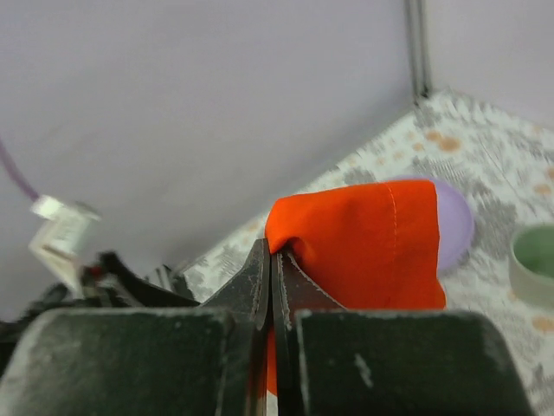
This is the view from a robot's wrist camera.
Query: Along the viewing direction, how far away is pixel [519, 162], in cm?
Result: 57.7 cm.
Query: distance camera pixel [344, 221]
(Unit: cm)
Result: 13.8 cm.
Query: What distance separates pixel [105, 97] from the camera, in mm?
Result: 508 mm.
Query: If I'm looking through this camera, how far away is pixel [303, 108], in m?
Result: 0.686 m.
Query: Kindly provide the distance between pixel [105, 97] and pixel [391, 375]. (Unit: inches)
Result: 22.7 in.
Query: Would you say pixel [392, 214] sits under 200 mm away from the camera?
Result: Yep.
